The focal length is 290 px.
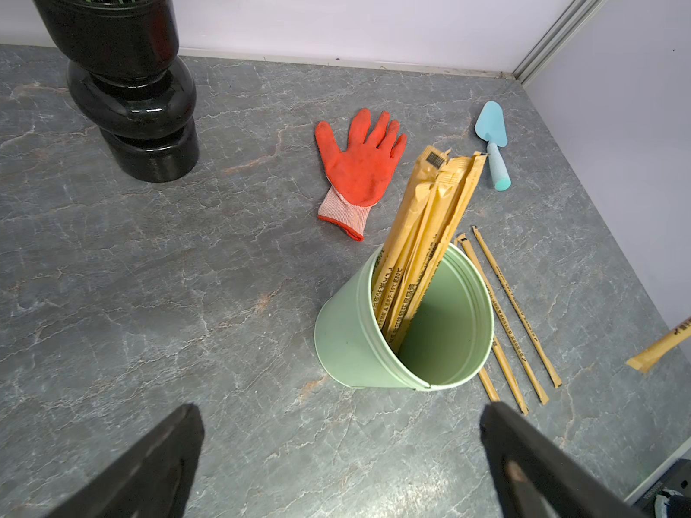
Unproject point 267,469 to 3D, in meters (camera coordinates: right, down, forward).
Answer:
(-0.074, 0.184, 0.272)

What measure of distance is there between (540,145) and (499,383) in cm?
49.7

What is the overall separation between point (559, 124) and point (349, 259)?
2.036ft

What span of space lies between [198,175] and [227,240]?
0.091 m

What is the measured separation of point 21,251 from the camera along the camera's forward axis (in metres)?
0.267

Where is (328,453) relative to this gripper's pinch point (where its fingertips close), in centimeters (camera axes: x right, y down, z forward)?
(-1.5, 13.3, 19.7)

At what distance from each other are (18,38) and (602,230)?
0.961 metres

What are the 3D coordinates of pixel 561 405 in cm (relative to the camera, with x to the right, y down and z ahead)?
(29.1, 18.6, 40.7)

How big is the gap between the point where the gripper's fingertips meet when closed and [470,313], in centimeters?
15.5

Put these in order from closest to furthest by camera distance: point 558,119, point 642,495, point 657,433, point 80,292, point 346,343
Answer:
point 346,343
point 80,292
point 642,495
point 657,433
point 558,119

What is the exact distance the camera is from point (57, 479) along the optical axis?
224 millimetres

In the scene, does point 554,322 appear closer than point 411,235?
No

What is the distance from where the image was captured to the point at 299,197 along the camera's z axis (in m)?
0.388

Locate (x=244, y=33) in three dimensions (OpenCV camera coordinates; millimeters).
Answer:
(-160, -332, 448)

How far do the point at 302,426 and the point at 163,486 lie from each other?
0.237 m

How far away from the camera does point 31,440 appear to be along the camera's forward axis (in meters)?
0.226

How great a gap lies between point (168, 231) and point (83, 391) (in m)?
0.157

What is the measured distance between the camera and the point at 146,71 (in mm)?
228

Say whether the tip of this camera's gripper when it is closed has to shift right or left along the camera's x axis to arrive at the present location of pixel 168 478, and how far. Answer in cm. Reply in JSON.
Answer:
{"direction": "left", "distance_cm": 4.6}

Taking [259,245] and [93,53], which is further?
[259,245]

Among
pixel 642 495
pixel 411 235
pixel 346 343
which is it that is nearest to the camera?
pixel 411 235

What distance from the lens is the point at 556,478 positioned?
67mm

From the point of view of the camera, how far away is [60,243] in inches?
11.00

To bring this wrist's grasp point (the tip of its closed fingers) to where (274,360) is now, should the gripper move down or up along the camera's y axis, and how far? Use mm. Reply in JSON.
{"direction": "down", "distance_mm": 51}

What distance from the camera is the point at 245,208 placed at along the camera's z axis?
35.7cm

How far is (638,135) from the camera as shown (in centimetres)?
55.7

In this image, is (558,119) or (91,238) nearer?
(91,238)
